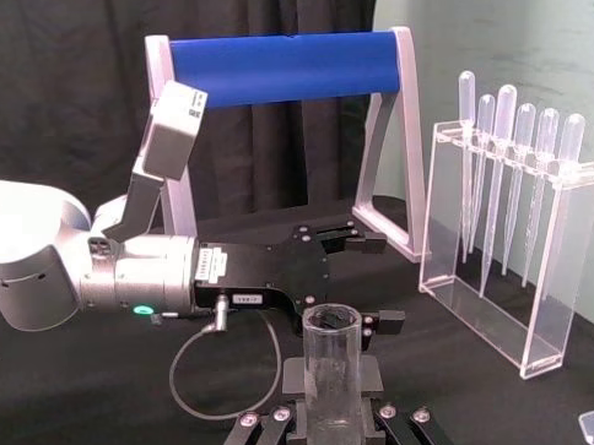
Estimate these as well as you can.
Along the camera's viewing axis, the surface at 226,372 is 0.446 m out.
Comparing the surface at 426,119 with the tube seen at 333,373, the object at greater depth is the surface at 426,119.
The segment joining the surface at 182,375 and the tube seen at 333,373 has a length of 0.334 m.
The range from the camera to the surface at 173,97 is 0.262 m.
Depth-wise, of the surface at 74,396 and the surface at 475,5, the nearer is the surface at 74,396.
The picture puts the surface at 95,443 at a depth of 0.377 m.
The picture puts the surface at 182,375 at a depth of 0.444 m.
